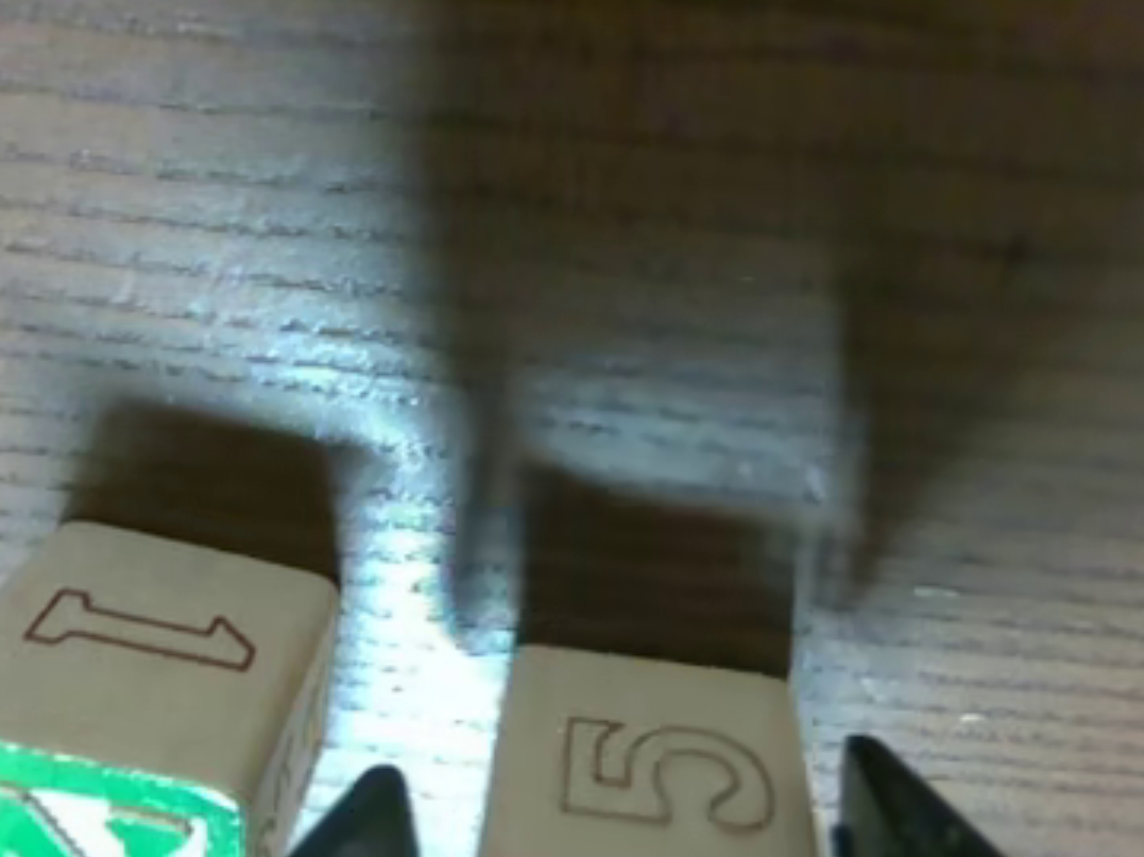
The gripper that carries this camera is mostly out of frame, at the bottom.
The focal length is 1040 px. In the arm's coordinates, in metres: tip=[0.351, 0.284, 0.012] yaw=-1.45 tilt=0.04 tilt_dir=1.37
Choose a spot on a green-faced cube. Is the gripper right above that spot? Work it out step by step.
Green-faced cube: pixel (94, 750)
Where the gripper would land: (595, 842)
Error right in the image ≈ -0.039 m
Error up in the image ≈ 0.017 m
Image right, in the arm's axes = (cos(yaw), sin(yaw)) = (cos(-1.45), sin(-1.45)) = (0.121, -0.993)
Image up, in the arm's axes = (-sin(yaw), cos(yaw)) = (0.993, 0.121)
Move = error right × image right + error up × image up = -0.039 × (0.121, -0.993) + 0.017 × (0.993, 0.121) = (0.012, 0.041) m
New position = tip + move = (0.351, 0.284) + (0.012, 0.041) = (0.363, 0.325) m
Distance to move = √(0.012² + 0.041²) = 0.043 m
Lined up (within 0.02 m)? 0.043 ≥ 0.02, so no
